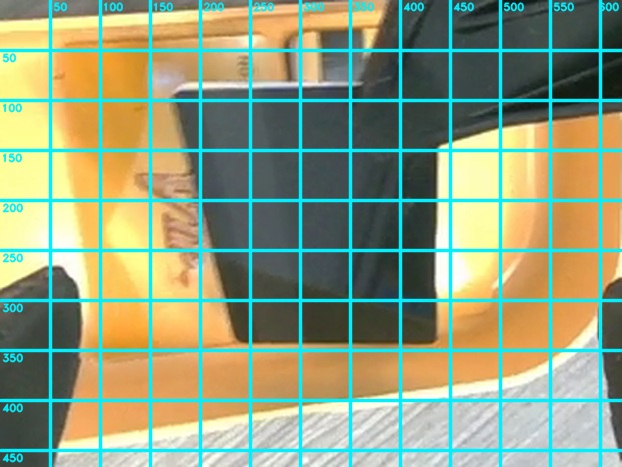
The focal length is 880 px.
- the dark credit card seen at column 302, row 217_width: 5.2 cm
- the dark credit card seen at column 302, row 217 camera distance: 19.8 cm
